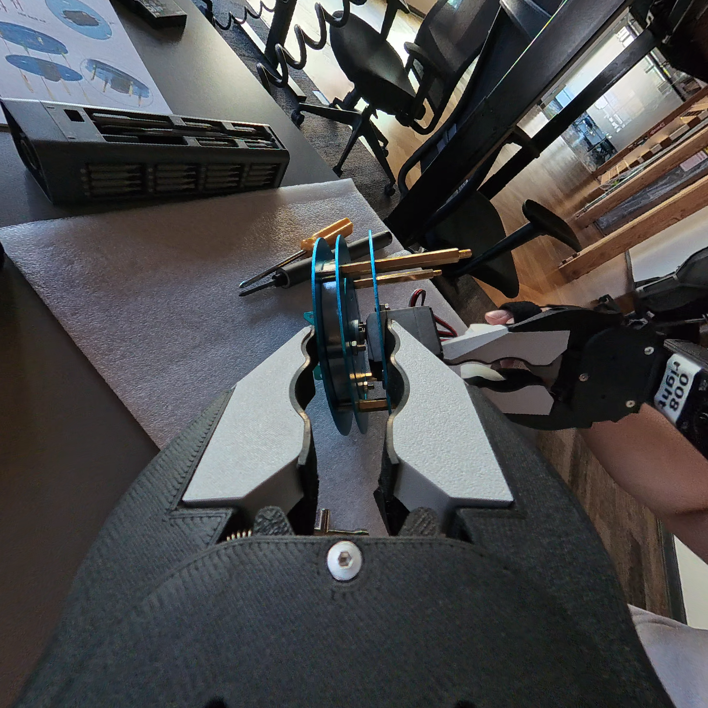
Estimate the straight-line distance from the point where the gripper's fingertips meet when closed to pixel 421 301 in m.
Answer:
0.178

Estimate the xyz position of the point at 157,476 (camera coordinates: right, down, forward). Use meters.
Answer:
(-0.045, 0.028, 0.068)

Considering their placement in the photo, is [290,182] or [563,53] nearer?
[290,182]

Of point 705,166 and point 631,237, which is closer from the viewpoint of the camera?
point 631,237

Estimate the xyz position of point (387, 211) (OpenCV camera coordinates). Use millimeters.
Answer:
(195, -846, 1758)

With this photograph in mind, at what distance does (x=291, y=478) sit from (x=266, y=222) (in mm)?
246

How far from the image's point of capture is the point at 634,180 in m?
3.972

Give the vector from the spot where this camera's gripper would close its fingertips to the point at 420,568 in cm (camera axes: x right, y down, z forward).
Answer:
(1.2, 5.0, -10.4)

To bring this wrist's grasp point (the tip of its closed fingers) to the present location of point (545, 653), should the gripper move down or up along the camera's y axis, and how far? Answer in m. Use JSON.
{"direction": "down", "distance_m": 0.055}

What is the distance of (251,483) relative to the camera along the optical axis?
0.218 feet

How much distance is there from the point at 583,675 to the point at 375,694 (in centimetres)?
2.7

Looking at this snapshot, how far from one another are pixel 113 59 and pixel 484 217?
1.279 meters

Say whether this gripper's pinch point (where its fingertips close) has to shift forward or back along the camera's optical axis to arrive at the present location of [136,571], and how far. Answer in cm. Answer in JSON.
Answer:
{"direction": "back", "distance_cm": 10.0}

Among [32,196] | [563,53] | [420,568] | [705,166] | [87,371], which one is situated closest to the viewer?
[420,568]

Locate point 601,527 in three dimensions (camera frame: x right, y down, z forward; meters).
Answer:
(1.355, 0.947, 1.625)

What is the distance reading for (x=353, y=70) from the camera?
1280mm

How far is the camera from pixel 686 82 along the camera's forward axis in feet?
14.123

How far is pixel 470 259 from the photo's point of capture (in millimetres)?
1015

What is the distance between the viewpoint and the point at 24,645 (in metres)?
0.111

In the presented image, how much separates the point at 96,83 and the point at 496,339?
0.359 m

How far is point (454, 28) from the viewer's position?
139.8cm

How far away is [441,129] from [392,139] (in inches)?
53.78

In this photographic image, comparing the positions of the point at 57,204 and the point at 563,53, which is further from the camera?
the point at 563,53

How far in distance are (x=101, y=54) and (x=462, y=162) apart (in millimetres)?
572

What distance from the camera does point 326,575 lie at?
4.9cm

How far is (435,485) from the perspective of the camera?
0.066 meters

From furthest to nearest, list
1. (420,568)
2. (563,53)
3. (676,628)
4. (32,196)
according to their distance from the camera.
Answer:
(563,53)
(676,628)
(32,196)
(420,568)
